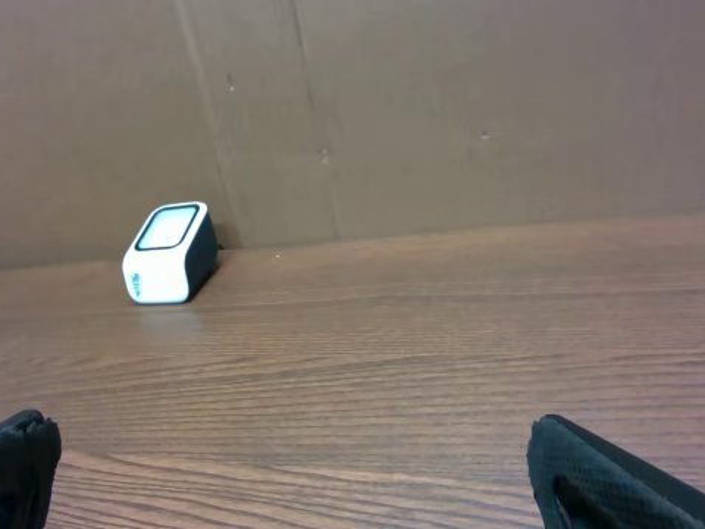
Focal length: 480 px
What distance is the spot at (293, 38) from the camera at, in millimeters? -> Looks like 550mm.
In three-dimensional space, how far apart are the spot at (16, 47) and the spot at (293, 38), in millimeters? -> ~406mm
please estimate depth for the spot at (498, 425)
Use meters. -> About 0.329m.
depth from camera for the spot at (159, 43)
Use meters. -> Looks like 0.577m.
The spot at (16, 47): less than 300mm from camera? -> No
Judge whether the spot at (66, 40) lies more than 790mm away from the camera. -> No
